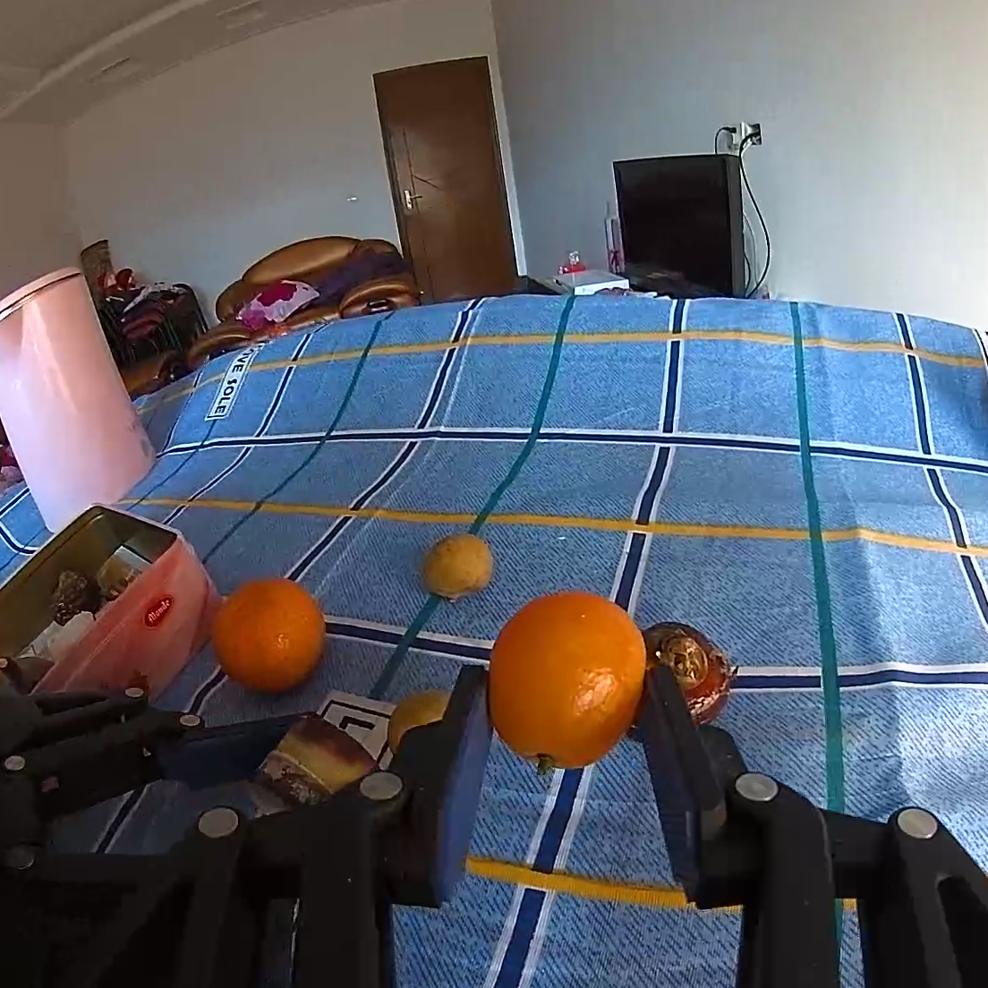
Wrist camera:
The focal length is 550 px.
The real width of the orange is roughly 3.2cm.
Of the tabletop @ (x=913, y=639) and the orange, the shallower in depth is the orange.
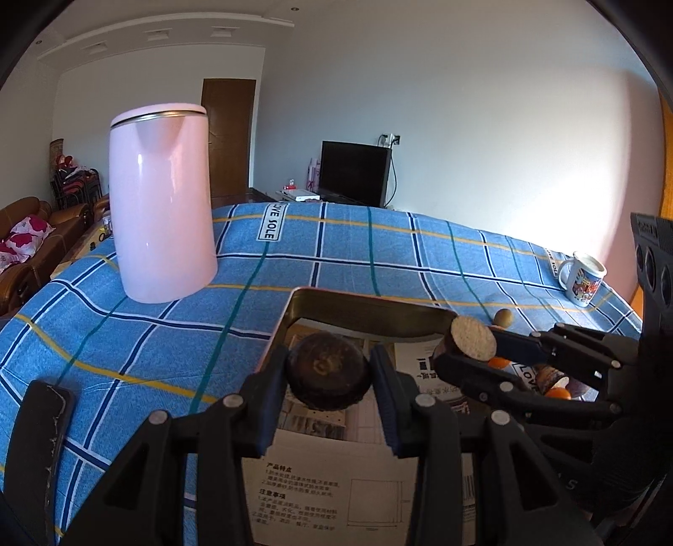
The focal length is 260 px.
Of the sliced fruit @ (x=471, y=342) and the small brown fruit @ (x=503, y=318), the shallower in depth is the sliced fruit.
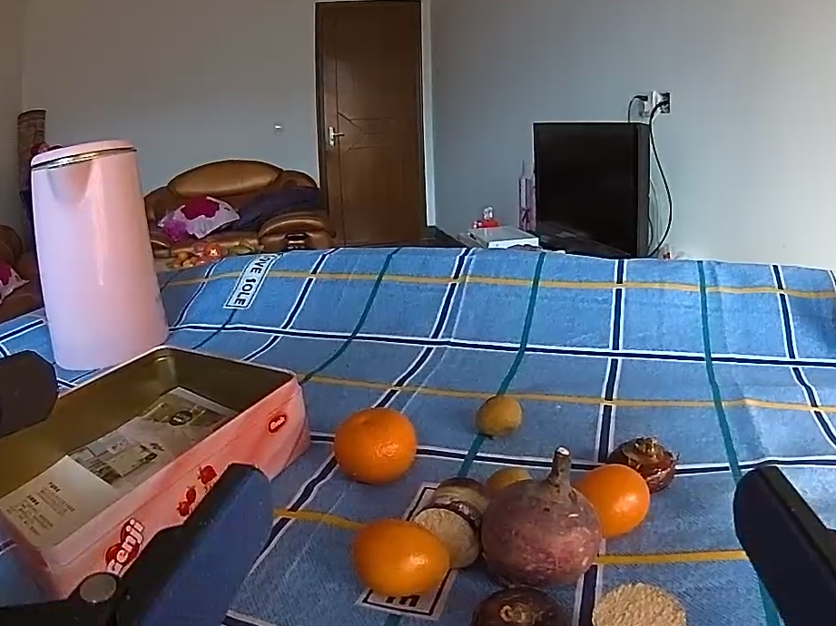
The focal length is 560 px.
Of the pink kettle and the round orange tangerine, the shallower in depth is the round orange tangerine.
